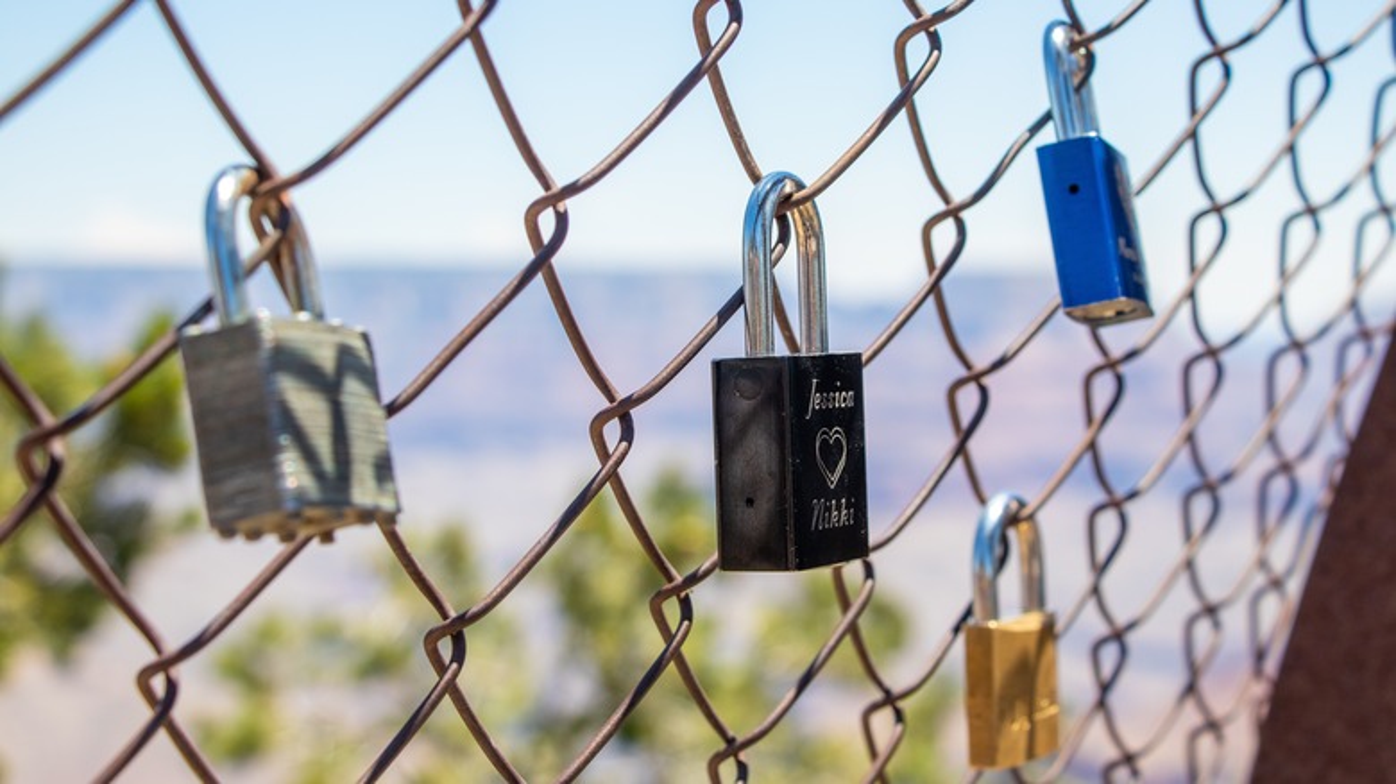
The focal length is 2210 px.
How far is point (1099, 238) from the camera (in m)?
0.527
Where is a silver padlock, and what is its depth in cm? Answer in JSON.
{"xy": [283, 400], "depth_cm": 35.8}
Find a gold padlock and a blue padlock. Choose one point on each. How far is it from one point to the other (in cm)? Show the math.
Gold padlock: pixel (1008, 648), depth: about 55.3 cm
Blue padlock: pixel (1089, 201), depth: about 53.1 cm
Gap in the image plane: about 11.1 cm
Depth gap = 55.3 - 53.1 = 2.2 cm
Distance = sqrt(gap in the image plane^2 + depth gap^2) = sqrt(11.1^2 + 2.2^2) = 11.3 cm
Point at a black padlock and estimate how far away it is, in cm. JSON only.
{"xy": [788, 416], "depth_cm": 43.9}
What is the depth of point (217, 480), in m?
0.358
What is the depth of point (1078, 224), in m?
0.531
